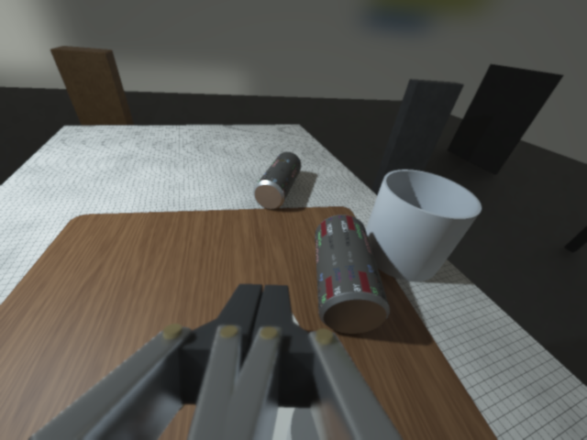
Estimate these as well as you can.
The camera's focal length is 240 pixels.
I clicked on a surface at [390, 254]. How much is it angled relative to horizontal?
Roughly 89°

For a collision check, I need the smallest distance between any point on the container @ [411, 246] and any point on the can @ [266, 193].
Roughly 5 inches

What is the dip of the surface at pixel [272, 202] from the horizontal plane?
Roughly 89°

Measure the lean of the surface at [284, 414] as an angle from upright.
Roughly 90°

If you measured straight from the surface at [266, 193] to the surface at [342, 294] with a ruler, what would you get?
Roughly 9 inches

